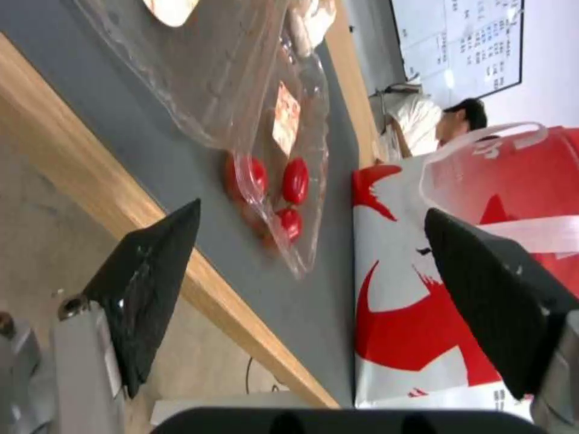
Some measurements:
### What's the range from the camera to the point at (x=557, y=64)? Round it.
About 247 cm.

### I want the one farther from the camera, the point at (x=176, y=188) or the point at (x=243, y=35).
The point at (x=243, y=35).

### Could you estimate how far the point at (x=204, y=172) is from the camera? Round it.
About 18 cm.

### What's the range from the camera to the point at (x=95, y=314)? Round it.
About 7 cm.

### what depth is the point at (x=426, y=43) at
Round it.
About 279 cm.

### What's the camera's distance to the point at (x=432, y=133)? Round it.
About 217 cm.

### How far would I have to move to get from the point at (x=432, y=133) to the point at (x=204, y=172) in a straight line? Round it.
About 232 cm.

